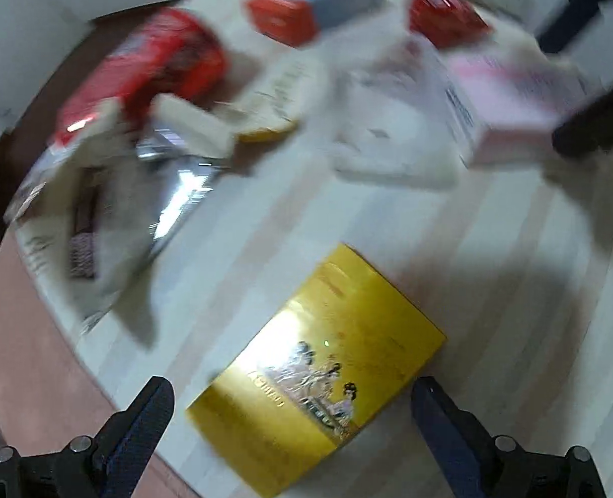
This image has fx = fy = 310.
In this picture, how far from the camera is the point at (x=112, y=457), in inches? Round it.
2 in

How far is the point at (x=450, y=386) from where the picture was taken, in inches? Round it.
4 in

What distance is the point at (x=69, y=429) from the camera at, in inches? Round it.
5 in

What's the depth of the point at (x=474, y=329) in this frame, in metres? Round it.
0.11 m

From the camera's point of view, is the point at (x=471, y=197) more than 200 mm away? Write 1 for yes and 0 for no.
0

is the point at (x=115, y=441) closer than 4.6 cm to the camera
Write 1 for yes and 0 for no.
0

